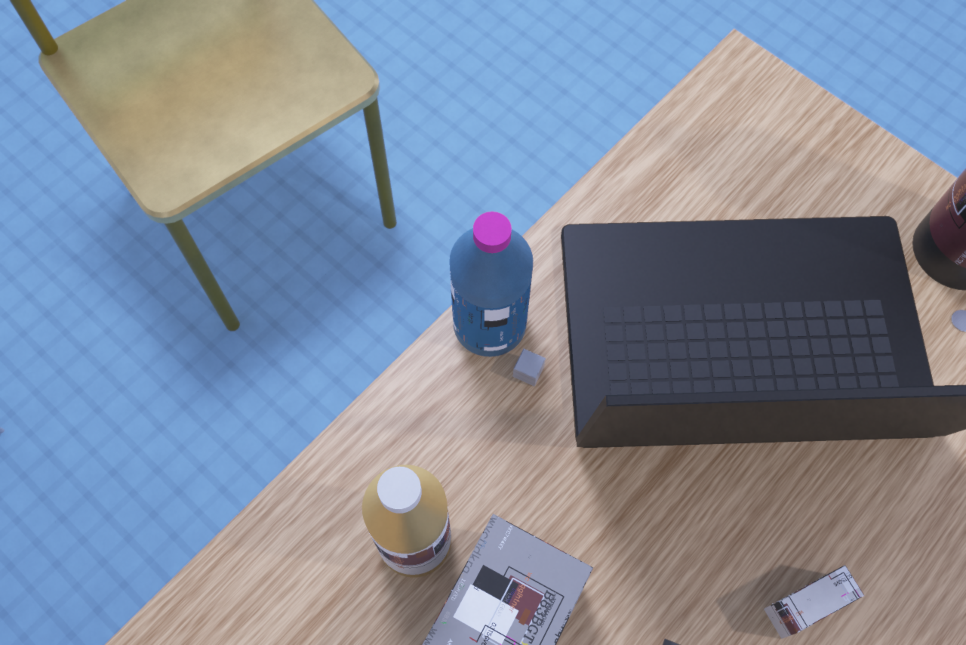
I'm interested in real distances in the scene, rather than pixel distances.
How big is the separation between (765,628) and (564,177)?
54.30 inches

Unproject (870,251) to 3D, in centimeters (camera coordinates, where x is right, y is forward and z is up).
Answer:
(37.5, 94.9, 6.9)

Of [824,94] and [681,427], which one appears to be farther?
[824,94]

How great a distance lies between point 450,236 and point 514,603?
1336 millimetres

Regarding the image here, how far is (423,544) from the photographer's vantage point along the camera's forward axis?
2.361 feet

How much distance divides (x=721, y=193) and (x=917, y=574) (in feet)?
1.307

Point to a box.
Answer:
[813, 602]

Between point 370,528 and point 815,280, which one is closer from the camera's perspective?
point 370,528

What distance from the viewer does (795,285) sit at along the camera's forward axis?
0.934 meters

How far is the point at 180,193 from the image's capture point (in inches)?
60.02

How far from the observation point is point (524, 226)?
6.653 ft

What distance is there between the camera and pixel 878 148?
1.010 m

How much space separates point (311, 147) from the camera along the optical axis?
210.3 cm

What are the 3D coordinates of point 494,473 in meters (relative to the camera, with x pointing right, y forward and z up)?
(0.010, 0.871, -0.135)

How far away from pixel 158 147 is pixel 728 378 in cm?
104.7

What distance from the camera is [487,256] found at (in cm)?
77.6

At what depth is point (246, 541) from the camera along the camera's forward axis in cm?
84.7

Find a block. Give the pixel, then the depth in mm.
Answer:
(529, 367), 888 mm

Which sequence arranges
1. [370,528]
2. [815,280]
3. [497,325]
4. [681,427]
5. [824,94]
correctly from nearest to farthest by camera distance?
1. [370,528]
2. [681,427]
3. [497,325]
4. [815,280]
5. [824,94]
